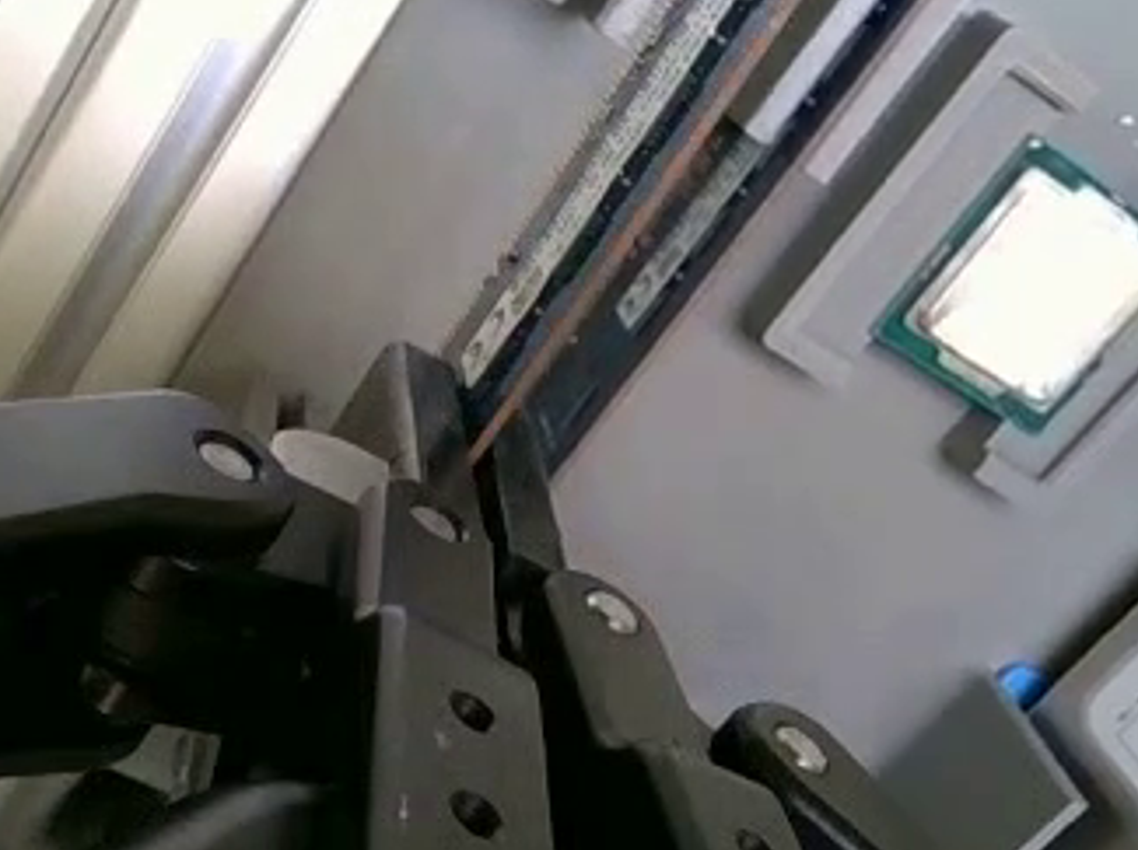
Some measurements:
In the real world, how wide is the square processor chip? Reply in plain English.
To fit around the square processor chip, the fingers should spread 36 millimeters.
What depth would a depth sensor at the camera report for the square processor chip? Reply in plain English.
Measured from the camera, the square processor chip is 215 millimeters away.
